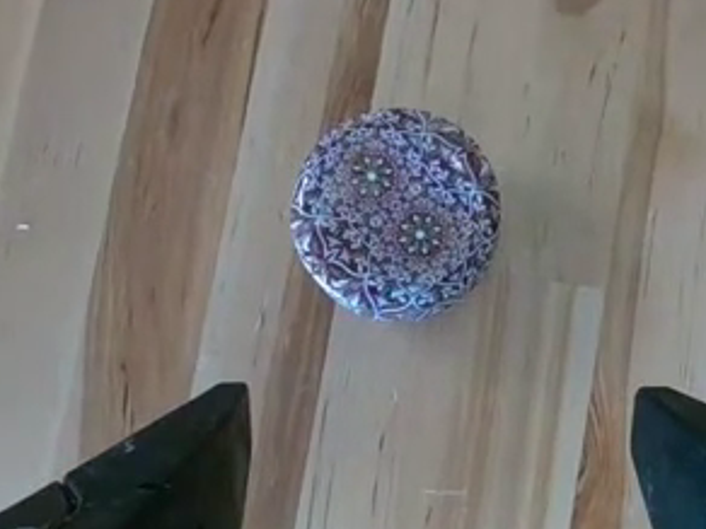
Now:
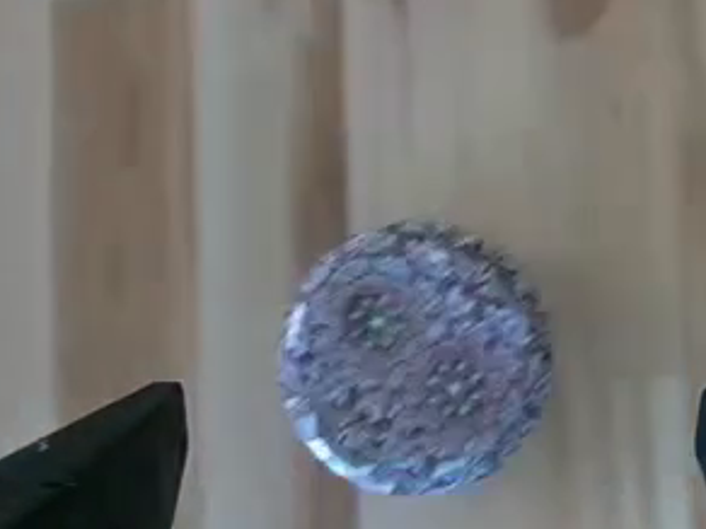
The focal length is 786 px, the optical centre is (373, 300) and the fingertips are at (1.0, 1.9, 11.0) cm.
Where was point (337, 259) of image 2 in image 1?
[352, 125]
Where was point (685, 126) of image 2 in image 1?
[643, 95]
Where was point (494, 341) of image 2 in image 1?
[457, 204]
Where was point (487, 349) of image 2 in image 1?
[450, 210]
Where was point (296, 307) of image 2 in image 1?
[314, 155]
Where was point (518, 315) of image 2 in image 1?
[478, 188]
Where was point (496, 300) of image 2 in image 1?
[464, 175]
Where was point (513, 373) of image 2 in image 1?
[466, 230]
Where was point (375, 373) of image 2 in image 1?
[364, 213]
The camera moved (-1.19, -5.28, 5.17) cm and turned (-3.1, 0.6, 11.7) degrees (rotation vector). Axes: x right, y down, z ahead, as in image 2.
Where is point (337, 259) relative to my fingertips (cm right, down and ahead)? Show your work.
Same point in image 1: (352, 125)
Lens distortion: small
With the camera's turn undone = (352, 125) rotated by (3.1, -0.6, -11.7) degrees = (304, 89)
Disparity in y = 89 - 259 = -170 px
Pixels from centre = 89 - 300 = -211 px
Depth = (focal length × move down - pixels from centre × move ahead) / disparity = (786 × (-5.28) - (-211) × 5.17) / (-170) = (-4150.08 - (-1090.87)) / (-170) = -3059.21 / (-170) = 18.0 cm
Right of the camera = (x - centre x) × depth / focal length = (337 - 373) × 18.0 / 786 = -0.8 cm
Down from the camera = (y - centre y) × depth / focal length = (259 - 300) × 18.0 / 786 = -0.9 cm
From the fingertips = (right, down, depth) - fingertips = (-0.8, -0.9, 18.0) - (1.0, 1.9, 11.0) = (-1.8, -2.8, 7.0) cm
Between the fingers? no
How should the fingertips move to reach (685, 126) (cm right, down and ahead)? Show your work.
Same point in image 1: (643, 95)
Lens distortion: small
With the camera's turn undone = (643, 95) rotated by (3.1, -0.6, -11.7) degrees = (586, -1)
Disparity in y = -1 - 126 = -127 px
Pixels from centre = -1 - 300 = -301 px
Depth = (focal length × move down - pixels from centre × move ahead) / disparity = (786 × (-5.28) - (-301) × 5.17) / (-127) = (-4150.08 - (-1556.17)) / (-127) = -2593.91 / (-127) = 20.4 cm
Right of the camera = (x - centre x) × depth / focal length = (685 - 373) × 20.4 / 786 = 8.1 cm
Down from the camera = (y - centre y) × depth / focal length = (126 - 300) × 20.4 / 786 = -4.5 cm
From the fingertips = (right, down, depth) - fingertips = (8.1, -4.5, 20.4) - (1.0, 1.9, 11.0) = (7.1, -6.4, 9.4) cm
Between the fingers? no
